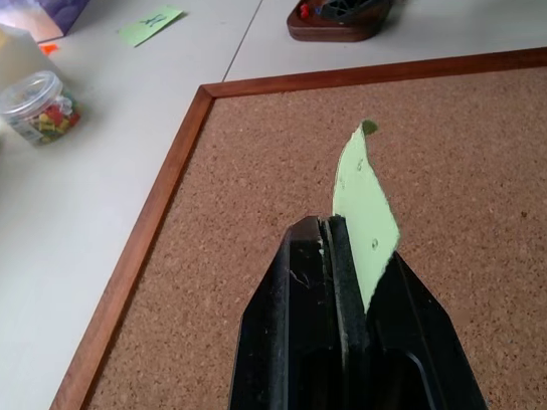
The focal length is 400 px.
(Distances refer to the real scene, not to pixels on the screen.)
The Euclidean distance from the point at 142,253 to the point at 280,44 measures 22.8 cm.
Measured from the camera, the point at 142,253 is 24.2 cm away.
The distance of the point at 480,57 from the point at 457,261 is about 15.9 cm.
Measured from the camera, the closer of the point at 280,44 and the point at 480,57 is the point at 480,57.
